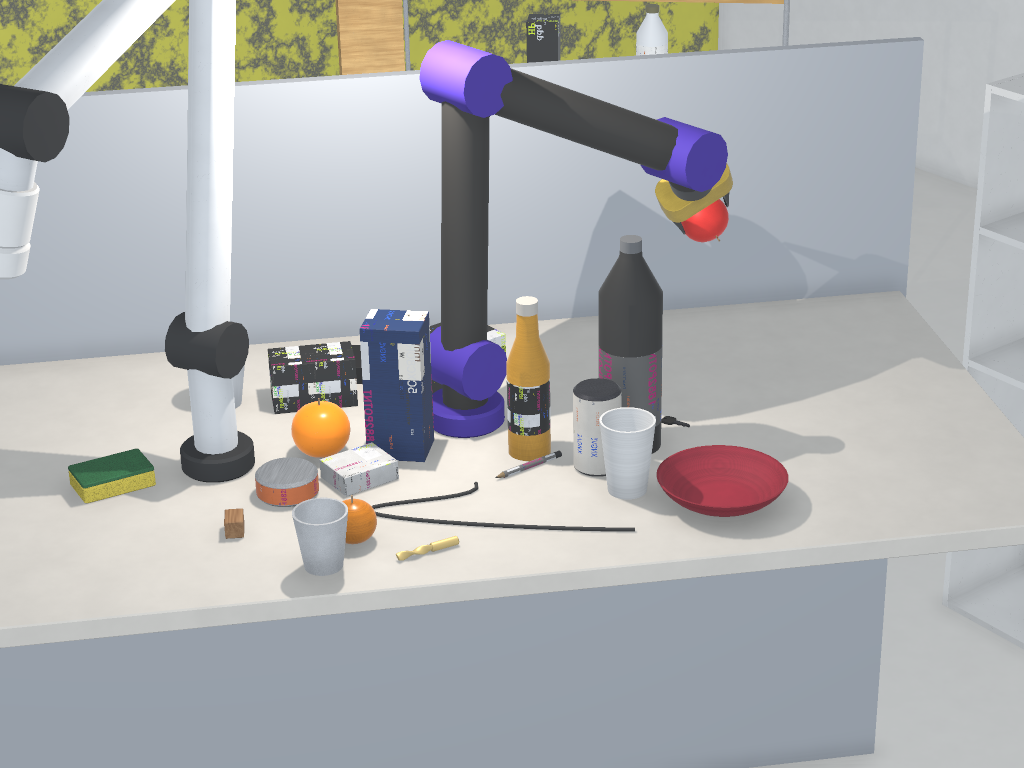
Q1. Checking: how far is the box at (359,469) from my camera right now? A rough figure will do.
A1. ~2.7 m

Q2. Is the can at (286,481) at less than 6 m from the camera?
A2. yes

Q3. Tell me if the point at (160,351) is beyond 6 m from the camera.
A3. no

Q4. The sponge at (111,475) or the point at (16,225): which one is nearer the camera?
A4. the point at (16,225)

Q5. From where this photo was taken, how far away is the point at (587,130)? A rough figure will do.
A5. ~2.8 m

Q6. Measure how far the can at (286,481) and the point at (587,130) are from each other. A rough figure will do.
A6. ~0.6 m

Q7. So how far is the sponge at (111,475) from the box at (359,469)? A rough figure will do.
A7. ~0.3 m

